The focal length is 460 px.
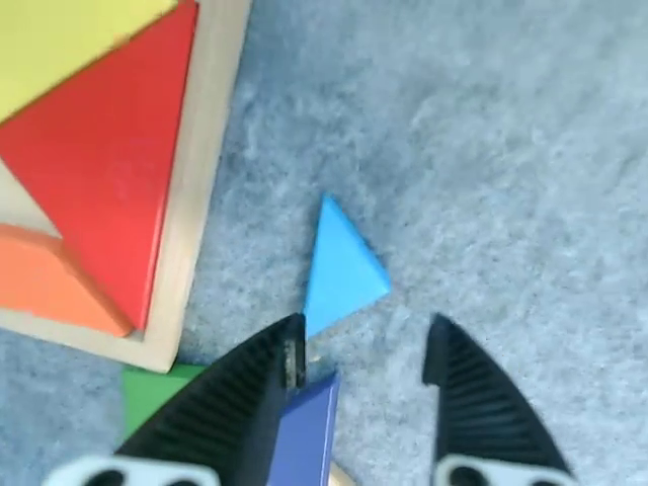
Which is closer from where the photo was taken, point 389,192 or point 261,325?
point 389,192

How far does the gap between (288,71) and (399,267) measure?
66mm

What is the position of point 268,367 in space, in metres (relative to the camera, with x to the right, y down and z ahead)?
(-0.015, 0.027, 0.101)

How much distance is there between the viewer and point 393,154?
0.418 feet

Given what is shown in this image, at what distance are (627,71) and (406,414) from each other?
12.7 cm

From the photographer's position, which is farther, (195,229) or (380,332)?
(380,332)

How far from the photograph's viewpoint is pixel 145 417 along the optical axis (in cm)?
15.9

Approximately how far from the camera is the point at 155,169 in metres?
0.122

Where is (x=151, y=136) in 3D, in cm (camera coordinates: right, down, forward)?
(-4.8, -2.8, 11.8)

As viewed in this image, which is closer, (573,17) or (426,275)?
(573,17)

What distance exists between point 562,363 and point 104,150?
0.509ft

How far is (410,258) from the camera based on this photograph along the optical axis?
0.140 meters

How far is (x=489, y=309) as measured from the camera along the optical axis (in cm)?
14.6

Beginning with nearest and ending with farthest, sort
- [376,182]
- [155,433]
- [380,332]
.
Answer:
[155,433], [376,182], [380,332]

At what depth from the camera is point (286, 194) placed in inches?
5.25

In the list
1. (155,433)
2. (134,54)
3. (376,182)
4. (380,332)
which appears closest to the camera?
(155,433)

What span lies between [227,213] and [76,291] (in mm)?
52

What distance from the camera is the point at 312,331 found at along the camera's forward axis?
0.148 m

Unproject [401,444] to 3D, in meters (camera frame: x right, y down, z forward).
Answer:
(0.025, 0.076, 0.173)

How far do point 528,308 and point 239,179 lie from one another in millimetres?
98

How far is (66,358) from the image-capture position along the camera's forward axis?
0.529 feet

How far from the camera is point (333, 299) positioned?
14.2cm

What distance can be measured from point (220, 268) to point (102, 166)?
44 millimetres
